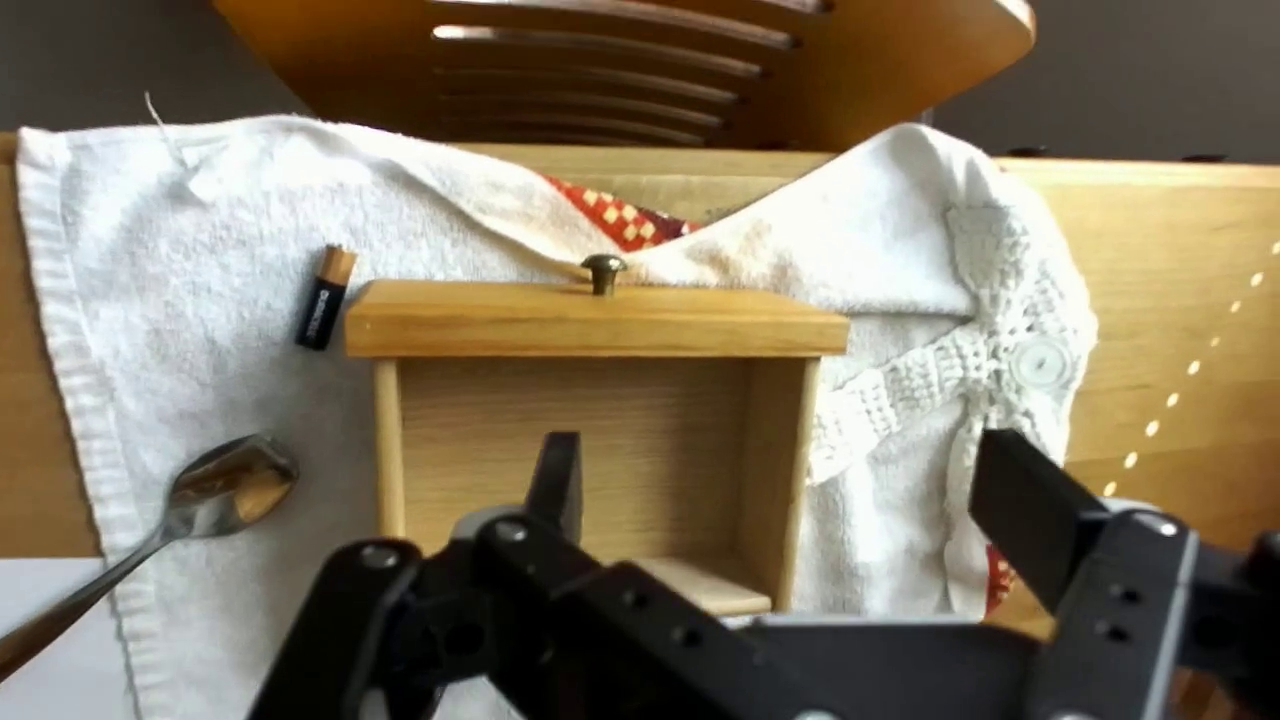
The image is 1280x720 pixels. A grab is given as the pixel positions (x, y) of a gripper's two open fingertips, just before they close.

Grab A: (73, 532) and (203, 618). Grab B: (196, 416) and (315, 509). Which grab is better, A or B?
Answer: B

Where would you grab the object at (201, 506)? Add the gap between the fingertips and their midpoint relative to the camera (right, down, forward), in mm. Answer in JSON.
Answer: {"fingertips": [[168, 430], [295, 532]], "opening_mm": 72, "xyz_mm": [-191, 55, 341]}

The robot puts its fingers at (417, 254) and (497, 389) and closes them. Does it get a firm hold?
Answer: Yes

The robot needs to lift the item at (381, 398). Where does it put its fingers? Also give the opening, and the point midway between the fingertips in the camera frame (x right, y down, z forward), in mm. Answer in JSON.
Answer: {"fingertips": [[565, 270], [602, 374]], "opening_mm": 50, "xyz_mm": [-28, -19, 329]}

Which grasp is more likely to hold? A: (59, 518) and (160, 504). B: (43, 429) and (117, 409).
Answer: A

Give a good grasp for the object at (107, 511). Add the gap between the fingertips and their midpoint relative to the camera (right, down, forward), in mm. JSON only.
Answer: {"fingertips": [[68, 497], [141, 480]], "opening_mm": 29, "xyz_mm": [-242, 55, 328]}

